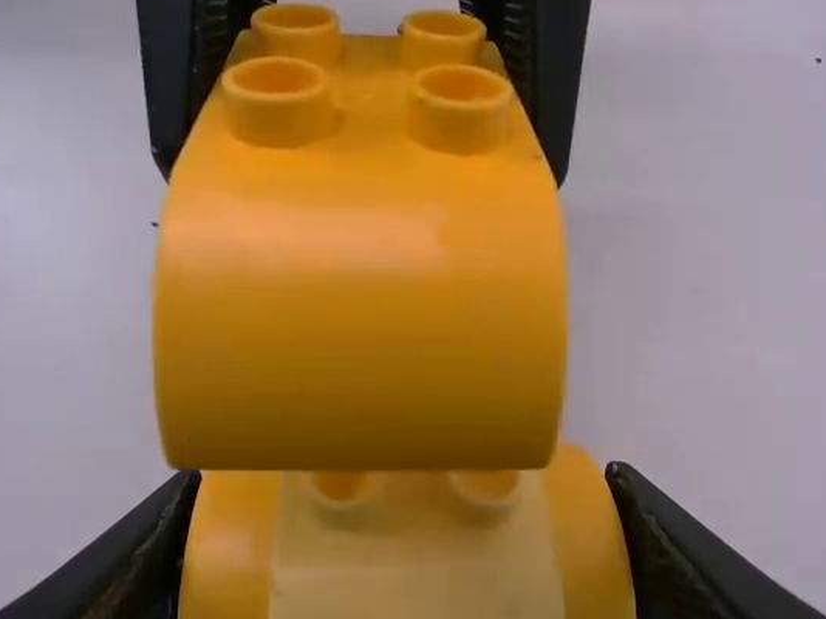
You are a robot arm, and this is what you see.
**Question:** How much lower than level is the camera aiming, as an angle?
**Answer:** 46°

